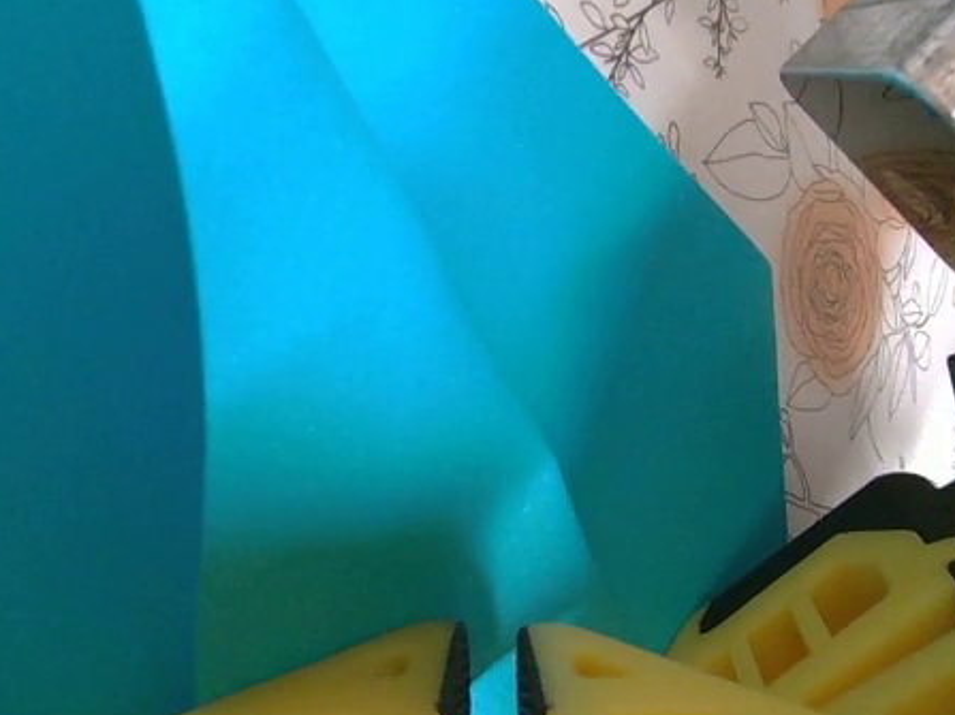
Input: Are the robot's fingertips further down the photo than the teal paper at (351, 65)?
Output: Yes.
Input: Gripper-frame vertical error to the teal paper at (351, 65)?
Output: Up: 6.1 cm.
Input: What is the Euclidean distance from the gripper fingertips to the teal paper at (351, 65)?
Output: 6.7 cm.
